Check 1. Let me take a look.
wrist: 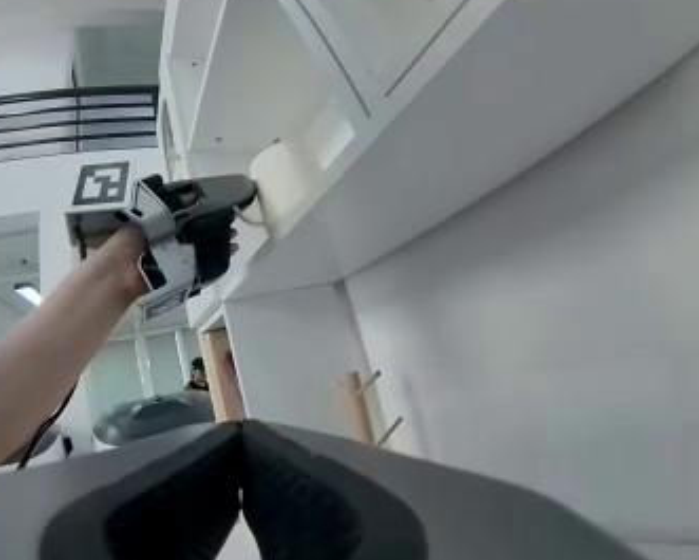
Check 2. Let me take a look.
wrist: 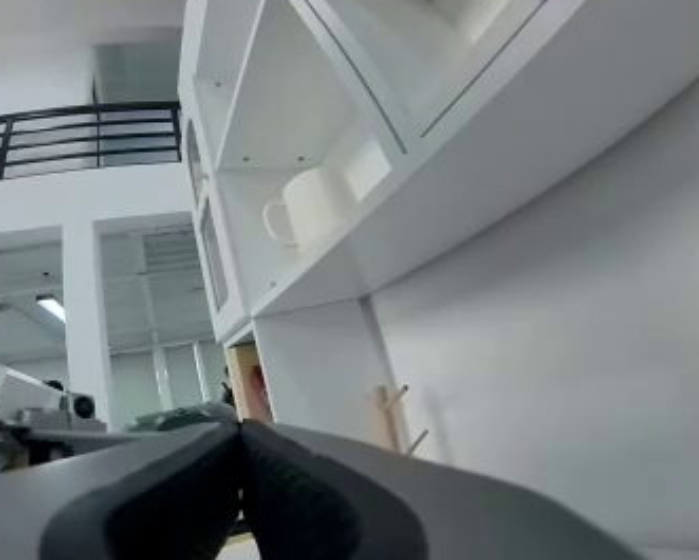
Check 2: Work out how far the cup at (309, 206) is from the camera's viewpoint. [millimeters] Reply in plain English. The camera is 344 millimeters from the cup at (309, 206).
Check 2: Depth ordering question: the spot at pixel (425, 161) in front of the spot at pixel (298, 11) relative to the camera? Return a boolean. True
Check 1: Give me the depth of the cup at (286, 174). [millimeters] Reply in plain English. Depth: 315 millimeters.
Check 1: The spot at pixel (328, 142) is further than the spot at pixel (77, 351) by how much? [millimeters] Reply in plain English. The gap is 385 millimeters.
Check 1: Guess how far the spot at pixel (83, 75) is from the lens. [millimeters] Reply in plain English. Depth: 2121 millimeters.
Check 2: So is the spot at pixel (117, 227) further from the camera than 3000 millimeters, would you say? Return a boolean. False
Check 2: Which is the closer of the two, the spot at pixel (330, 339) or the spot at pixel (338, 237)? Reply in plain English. It looks like the spot at pixel (338, 237) is nearer.
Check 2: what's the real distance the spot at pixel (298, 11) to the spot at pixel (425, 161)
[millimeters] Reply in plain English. Straight line: 221 millimeters.
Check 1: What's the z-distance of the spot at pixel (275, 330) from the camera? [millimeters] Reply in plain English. Somewhere near 529 millimeters.
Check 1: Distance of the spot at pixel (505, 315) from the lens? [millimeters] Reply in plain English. Looks like 390 millimeters.
